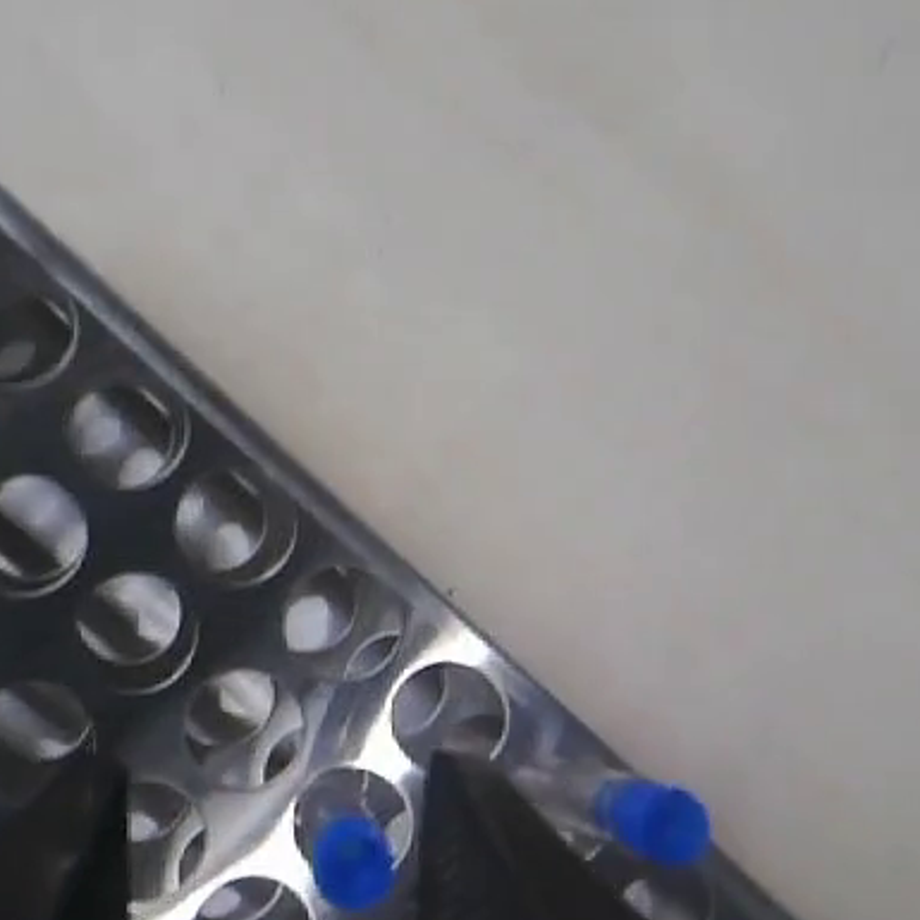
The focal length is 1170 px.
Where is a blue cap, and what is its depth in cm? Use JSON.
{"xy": [350, 854], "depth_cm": 18.1}
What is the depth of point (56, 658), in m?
0.203
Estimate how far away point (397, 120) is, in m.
0.303
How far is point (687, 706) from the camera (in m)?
0.313
